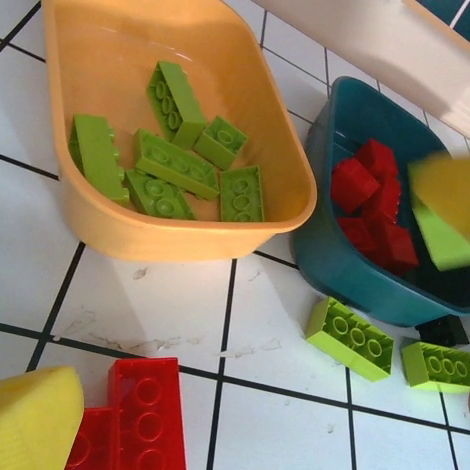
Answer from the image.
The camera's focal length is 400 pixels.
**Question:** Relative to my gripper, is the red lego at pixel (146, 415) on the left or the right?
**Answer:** left

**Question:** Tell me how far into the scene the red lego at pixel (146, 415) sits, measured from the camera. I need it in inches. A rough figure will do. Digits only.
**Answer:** 7

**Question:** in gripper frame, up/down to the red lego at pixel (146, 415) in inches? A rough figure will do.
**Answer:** down: 3

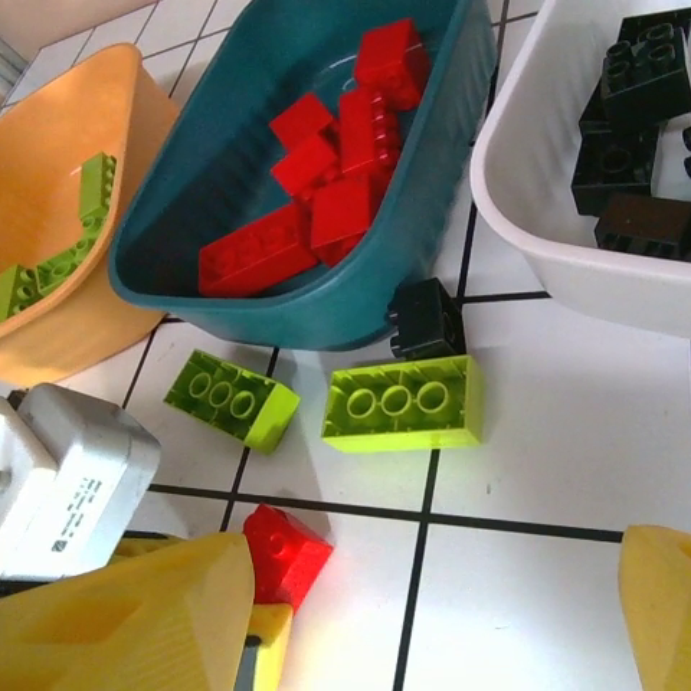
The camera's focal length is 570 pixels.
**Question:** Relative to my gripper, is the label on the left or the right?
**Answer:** left

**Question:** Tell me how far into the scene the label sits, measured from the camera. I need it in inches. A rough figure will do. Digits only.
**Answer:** 6

